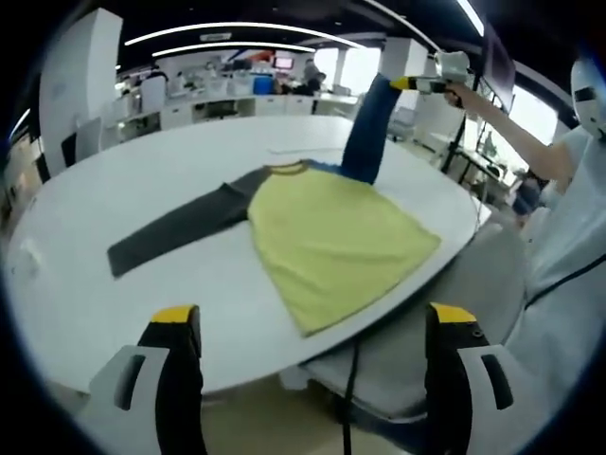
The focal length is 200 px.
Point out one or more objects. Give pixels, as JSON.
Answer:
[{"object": "white table", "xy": [114, 284]}]

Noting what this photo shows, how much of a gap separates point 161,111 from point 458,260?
268.7 centimetres

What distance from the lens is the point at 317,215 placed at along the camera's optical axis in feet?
1.367

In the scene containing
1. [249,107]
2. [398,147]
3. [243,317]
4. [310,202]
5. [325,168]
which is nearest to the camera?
[243,317]

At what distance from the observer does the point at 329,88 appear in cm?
433.9

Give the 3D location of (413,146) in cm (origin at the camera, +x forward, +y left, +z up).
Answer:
(417.3, -248.7, 184.9)

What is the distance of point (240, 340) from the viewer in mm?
209

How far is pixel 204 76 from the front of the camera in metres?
3.982

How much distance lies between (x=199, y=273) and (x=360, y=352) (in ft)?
0.851

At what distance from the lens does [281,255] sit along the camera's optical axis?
1.063ft

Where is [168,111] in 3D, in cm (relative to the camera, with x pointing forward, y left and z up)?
(157.6, 161.0, 125.6)

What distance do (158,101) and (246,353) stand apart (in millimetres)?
2580

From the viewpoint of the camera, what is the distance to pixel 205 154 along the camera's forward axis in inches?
23.51

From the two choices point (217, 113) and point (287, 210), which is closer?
point (287, 210)

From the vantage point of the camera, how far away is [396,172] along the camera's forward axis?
671 mm

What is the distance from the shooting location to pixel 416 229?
42.7 centimetres

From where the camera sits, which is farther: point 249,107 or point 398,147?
point 249,107

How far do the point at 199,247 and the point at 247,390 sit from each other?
0.790 ft
